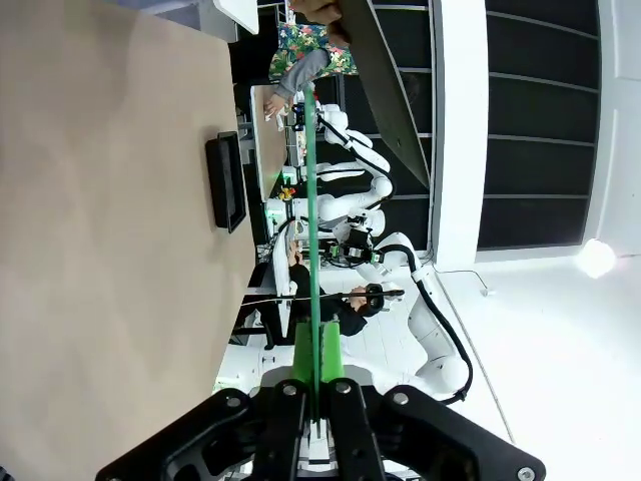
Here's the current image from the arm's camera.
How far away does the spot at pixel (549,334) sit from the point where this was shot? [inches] The camera is 135.2 inches from the spot at pixel (549,334).
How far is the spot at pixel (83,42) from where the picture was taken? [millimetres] It's about 245 millimetres away.
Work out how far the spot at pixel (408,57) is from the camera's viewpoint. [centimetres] Maybe 403.5 centimetres.
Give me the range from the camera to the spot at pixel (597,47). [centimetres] Approximately 352.6 centimetres.
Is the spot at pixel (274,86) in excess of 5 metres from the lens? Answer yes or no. No
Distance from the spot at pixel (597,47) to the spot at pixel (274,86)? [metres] I get 4.936 metres.
